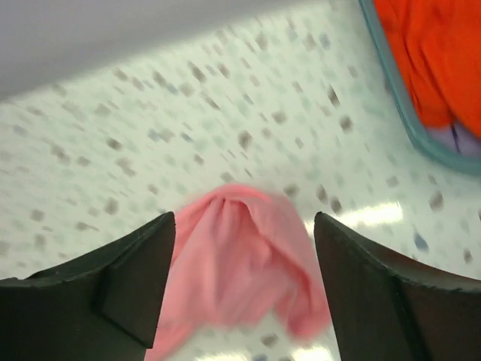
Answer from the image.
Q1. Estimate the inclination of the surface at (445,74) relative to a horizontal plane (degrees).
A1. Around 16°

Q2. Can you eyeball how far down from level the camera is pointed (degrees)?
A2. Around 70°

